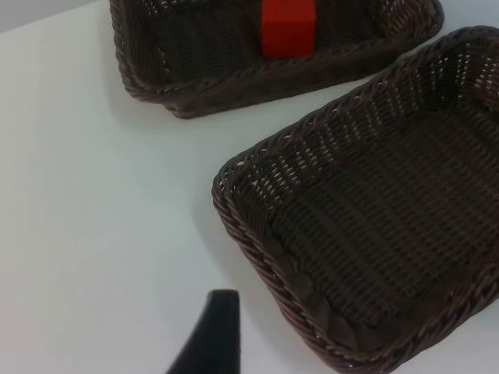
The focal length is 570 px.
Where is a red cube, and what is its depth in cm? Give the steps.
Pixel: (288, 2)
Opposite edges: (262, 19), (316, 19)
Size in pixels = 316 - 262 = 54 px
Physical size ≈ 4.9 cm
Depth = focal length × physical size / size in pixels = 570 × 4.9 / 54 = 51.7 cm
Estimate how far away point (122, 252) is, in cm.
49.3
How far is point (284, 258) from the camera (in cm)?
44.5
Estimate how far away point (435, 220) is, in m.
0.464
